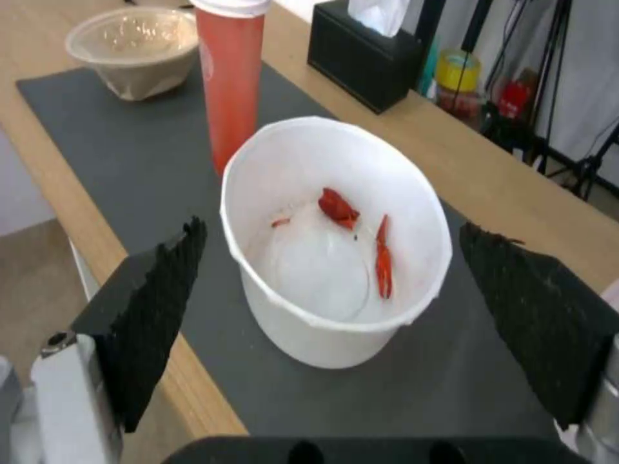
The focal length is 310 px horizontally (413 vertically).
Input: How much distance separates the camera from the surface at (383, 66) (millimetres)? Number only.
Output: 596
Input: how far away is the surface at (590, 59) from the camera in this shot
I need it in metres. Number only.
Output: 2.348
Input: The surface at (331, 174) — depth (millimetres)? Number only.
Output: 422
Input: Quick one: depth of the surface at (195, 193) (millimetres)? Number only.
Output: 416
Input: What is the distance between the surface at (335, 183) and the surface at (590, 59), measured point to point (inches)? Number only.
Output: 117.9
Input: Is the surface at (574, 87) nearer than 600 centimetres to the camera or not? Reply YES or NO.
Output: YES
